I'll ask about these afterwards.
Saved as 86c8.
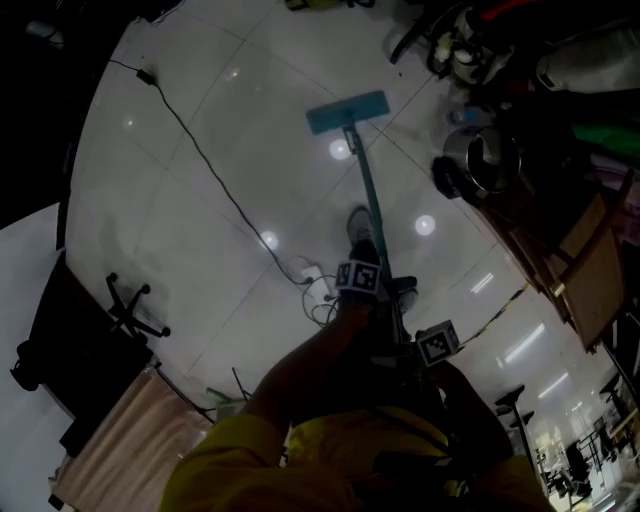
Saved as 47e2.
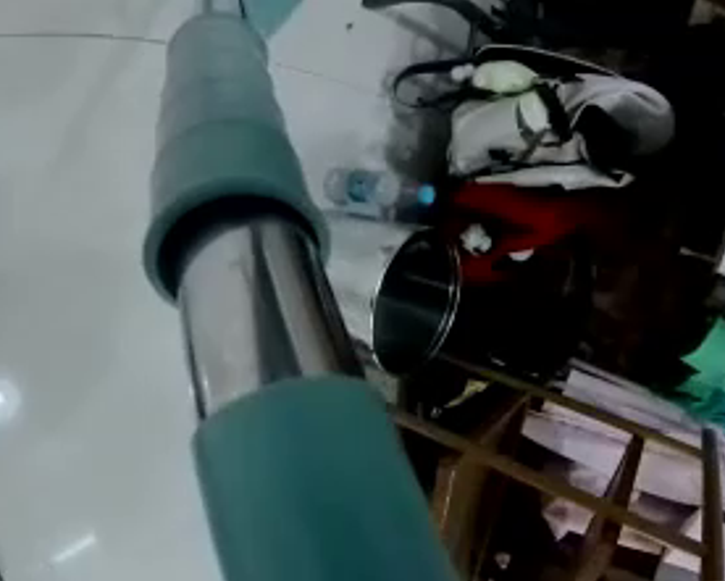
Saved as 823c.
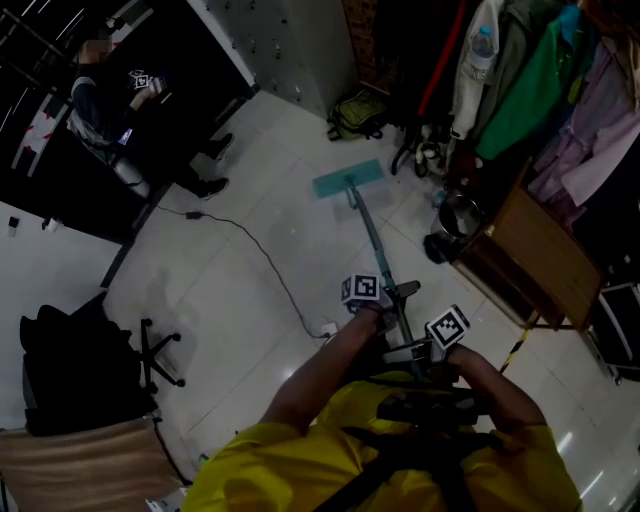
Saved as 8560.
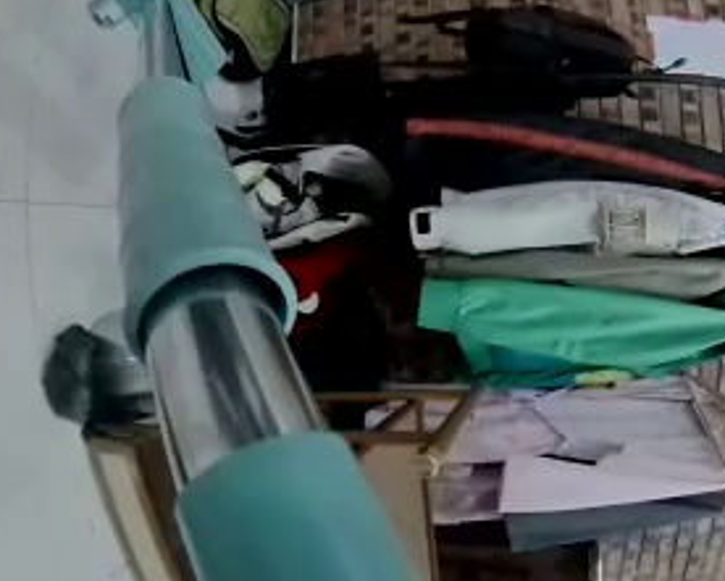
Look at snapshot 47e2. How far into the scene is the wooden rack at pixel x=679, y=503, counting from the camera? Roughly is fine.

Depth: 542 mm.

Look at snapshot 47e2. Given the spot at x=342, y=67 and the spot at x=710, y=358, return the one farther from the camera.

The spot at x=342, y=67 is deeper.

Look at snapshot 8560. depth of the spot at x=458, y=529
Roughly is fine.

Around 775 mm.

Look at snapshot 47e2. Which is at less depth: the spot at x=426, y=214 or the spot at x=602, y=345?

Going with the spot at x=426, y=214.

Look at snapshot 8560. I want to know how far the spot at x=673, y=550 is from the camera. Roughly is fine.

Its depth is about 819 mm.

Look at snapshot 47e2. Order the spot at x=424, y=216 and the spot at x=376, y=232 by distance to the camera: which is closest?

The spot at x=376, y=232 is closer to the camera.

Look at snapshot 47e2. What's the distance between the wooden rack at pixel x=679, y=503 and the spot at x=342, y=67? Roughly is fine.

Around 1067 mm, point to point.

